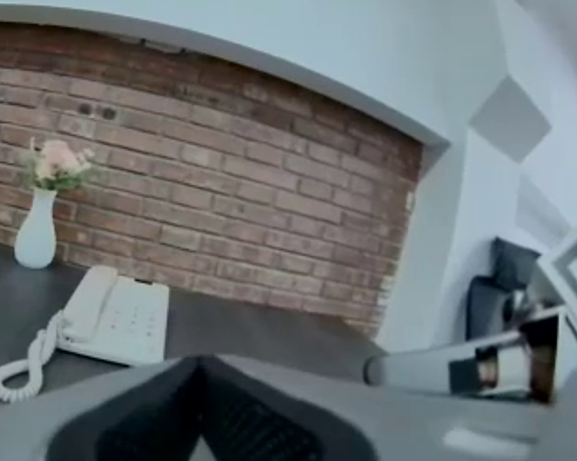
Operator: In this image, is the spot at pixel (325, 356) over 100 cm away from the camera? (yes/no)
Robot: no
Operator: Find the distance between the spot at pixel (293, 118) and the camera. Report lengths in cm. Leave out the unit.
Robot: 83.4
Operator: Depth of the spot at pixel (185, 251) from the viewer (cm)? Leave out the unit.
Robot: 73.3
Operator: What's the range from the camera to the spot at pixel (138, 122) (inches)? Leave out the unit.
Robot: 25.2
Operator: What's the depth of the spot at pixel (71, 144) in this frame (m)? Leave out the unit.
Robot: 0.563
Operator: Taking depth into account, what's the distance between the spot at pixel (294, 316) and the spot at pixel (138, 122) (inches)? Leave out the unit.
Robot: 28.7
